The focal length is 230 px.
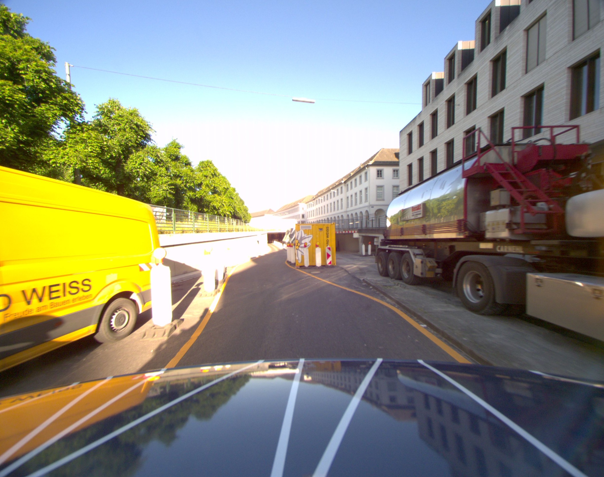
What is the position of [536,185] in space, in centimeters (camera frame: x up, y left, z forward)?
(88, -391, 384)

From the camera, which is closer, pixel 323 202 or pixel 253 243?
pixel 253 243

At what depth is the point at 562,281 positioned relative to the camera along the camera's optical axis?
344cm

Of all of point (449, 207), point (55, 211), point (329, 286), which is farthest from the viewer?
point (329, 286)

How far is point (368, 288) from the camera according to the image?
750 cm

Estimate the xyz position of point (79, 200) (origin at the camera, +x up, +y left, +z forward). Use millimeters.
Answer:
(555, 3313, 3438)

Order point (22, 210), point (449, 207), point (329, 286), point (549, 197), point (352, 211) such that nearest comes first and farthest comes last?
point (22, 210) → point (549, 197) → point (449, 207) → point (329, 286) → point (352, 211)

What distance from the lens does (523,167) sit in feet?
13.6

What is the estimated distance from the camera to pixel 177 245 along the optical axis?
10915 millimetres

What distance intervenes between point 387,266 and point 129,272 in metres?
8.07

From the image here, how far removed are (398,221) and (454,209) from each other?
3349 millimetres

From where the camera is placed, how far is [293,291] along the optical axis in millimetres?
7740

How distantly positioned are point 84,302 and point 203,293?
3.89 metres

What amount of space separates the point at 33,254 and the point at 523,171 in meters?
7.45

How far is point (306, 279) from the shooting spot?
33.3 ft

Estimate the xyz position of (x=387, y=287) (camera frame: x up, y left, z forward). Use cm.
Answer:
(-161, -276, 741)

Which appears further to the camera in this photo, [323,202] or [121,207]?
[323,202]

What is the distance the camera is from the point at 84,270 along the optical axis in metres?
3.34

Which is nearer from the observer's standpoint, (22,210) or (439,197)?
(22,210)

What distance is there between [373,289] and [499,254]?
11.1ft

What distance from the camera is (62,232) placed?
10.2ft

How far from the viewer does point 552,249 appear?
345cm

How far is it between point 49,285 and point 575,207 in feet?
24.6
